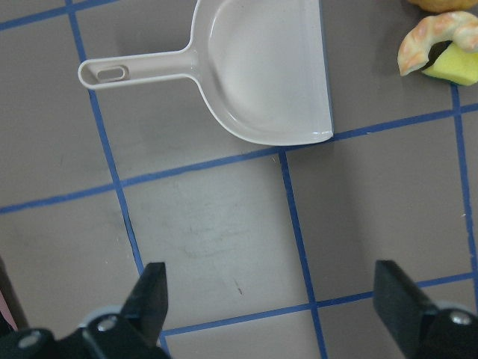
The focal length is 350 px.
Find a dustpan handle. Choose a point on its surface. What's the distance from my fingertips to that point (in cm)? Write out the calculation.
Where the fingertips would meet: at (270, 263), depth ≈ 15.9 cm
Dustpan handle: at (98, 74), depth ≈ 39.4 cm
Forward = object depth - fingertip depth = 39.4 - 15.9 = 23.5 cm
Right of the fingertips ≈ -17.6 cm
Down from the fingertips ≈ -15.6 cm
Straight-line distance = √(forward² + right² + down²) = √(23.5² + (-17.6)² + (-15.6)²) = 33.2 cm
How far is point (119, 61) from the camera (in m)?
0.385
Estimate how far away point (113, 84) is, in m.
0.385
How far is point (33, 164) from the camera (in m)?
0.497
